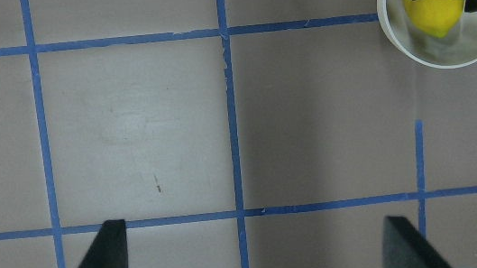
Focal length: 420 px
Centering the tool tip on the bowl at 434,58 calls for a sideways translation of 0.234 m to the right.
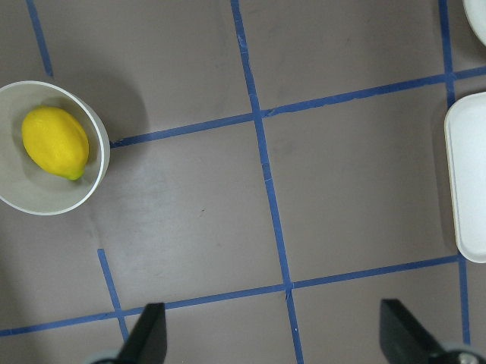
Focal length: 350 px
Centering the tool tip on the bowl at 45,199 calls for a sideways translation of 0.254 m to the left.
